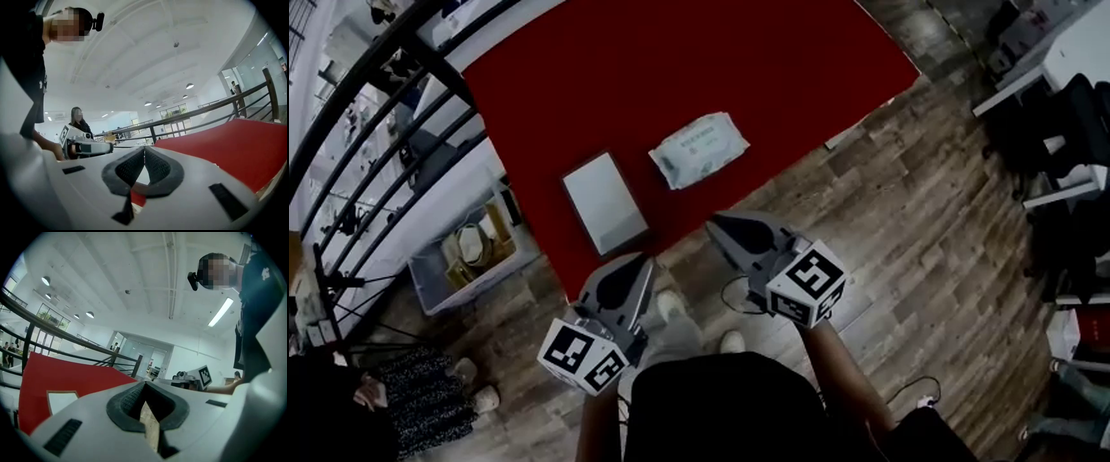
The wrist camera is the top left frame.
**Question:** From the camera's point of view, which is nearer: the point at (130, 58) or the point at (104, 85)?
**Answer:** point at (130, 58)

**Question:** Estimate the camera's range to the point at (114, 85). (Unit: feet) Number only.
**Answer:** 12.8

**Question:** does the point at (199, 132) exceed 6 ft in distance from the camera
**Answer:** no

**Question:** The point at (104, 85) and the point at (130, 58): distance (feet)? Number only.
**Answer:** 7.7

